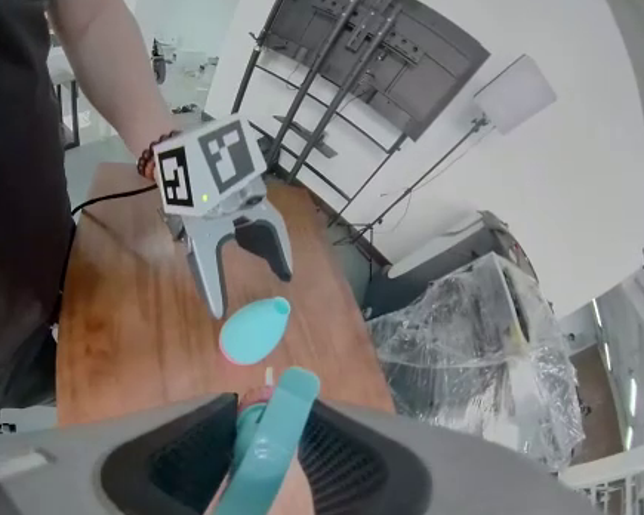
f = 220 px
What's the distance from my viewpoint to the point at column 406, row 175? 141.4 centimeters.
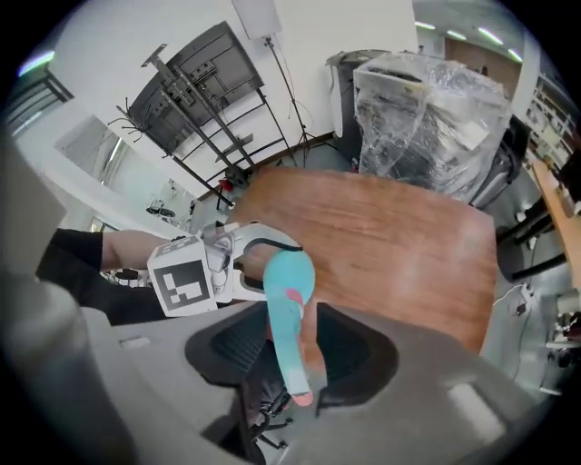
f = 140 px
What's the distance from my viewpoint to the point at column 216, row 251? 14.1 centimeters.
